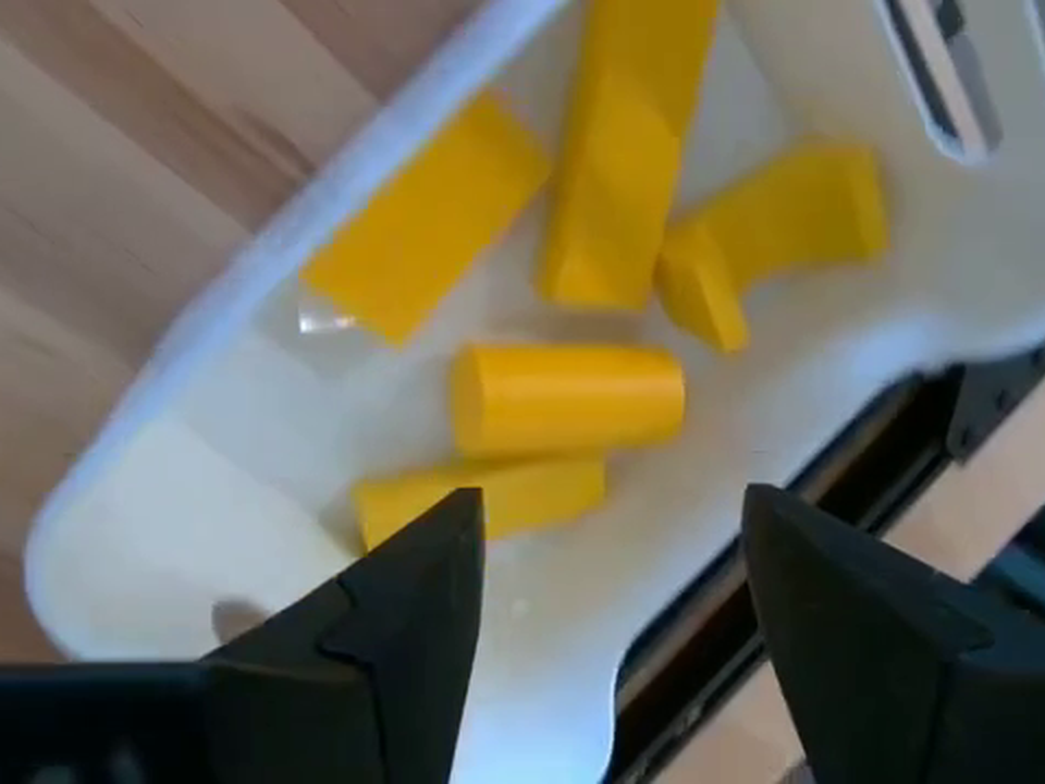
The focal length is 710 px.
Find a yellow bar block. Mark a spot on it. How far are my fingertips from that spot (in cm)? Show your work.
Where the fingertips would meet: at (622, 515), depth ≈ 10.9 cm
Yellow bar block: at (395, 260), depth ≈ 17.3 cm
Forward = object depth - fingertip depth = 17.3 - 10.9 = 6.4 cm
Right of the fingertips ≈ -4.9 cm
Down from the fingertips ≈ -5.2 cm
Total distance = sqrt(forward^2 + right^2 + down^2) = sqrt(6.4^2 + (-4.9)^2 + (-5.2)^2) = 9.6 cm
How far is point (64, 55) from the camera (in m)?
0.15
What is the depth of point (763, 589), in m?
0.10
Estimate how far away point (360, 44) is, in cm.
16.6
